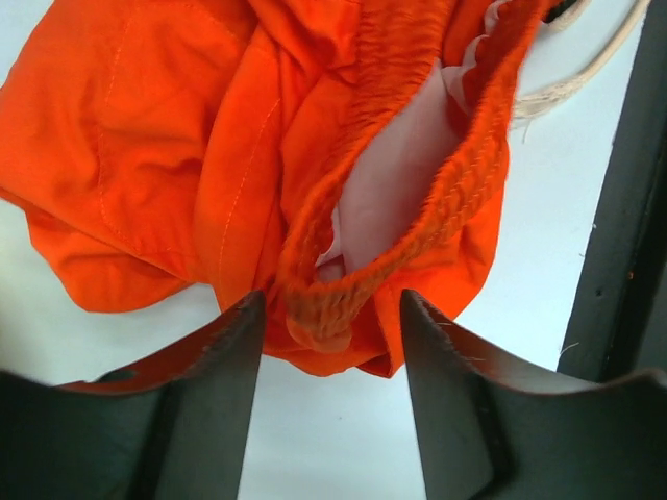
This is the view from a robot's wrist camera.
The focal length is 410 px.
please estimate depth for point (224, 315)
(in centimeters)
11.8
For this image, determine the depth of point (638, 108). (in centimeters)
22.0
Find the distance between point (249, 439) and the camera. (in centimeters)
27.2
Who's farther from the camera here, point (587, 174) or point (206, 257)?
point (587, 174)
At what distance from the camera does point (627, 106) appear, in centimeters?
22.0
I'd like the distance from the camera to point (246, 368). (in centimeters)
11.9
